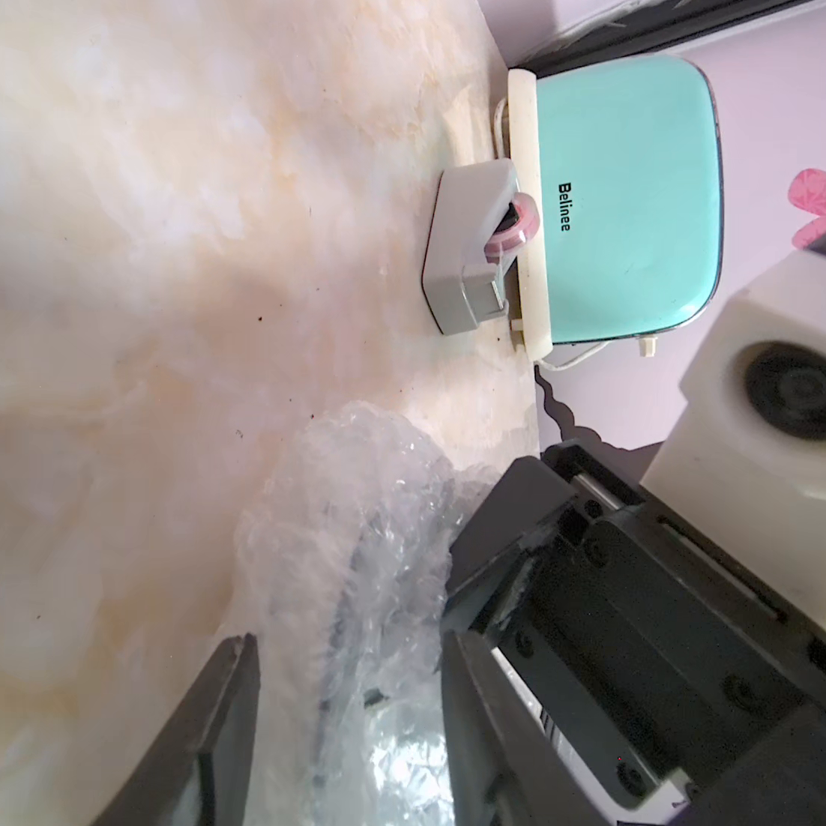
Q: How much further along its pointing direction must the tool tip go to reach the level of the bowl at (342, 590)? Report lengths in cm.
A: 2.0 centimeters
